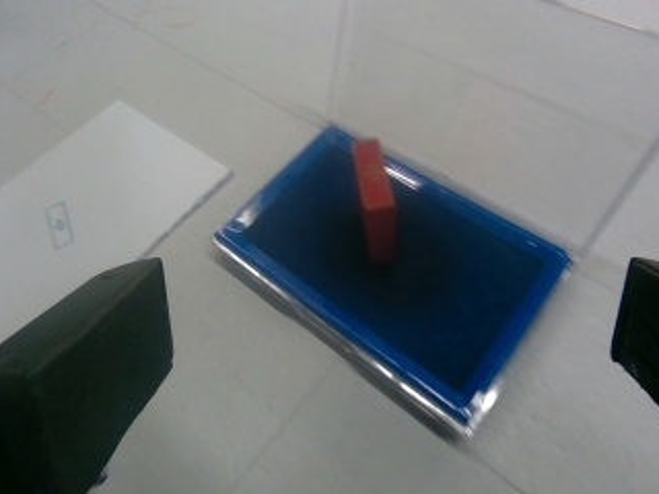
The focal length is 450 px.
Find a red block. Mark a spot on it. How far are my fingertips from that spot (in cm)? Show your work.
Where the fingertips would meet: at (384, 272), depth ≈ 11.2 cm
Red block: at (373, 180), depth ≈ 16.4 cm
Ahead = object depth - fingertip depth = 16.4 - 11.2 = 5.2 cm
Right of the fingertips ≈ 0.0 cm
Down from the fingertips ≈ -3.1 cm
Straight-line distance = √(ahead² + right² + down²) = √(5.2² + 0.0² + (-3.1)²) = 6.1 cm
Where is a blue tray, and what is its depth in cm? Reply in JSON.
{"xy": [433, 313], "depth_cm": 17.7}
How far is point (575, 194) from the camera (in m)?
0.217
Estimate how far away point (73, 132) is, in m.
0.272
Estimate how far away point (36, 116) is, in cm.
28.2
